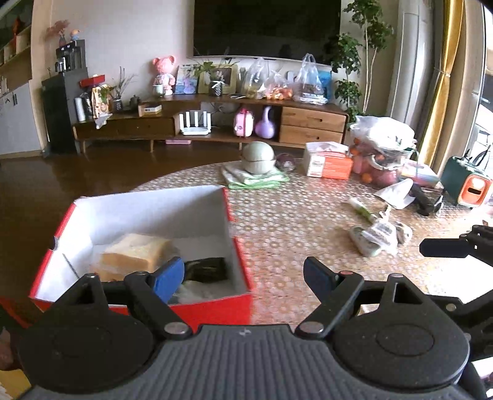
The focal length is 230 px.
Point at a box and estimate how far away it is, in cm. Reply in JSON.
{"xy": [324, 158], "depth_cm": 61.6}
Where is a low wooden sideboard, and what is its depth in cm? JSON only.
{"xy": [302, 122], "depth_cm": 163.9}
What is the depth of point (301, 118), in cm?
162.1
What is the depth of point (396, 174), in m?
0.606
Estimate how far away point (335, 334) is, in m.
0.055
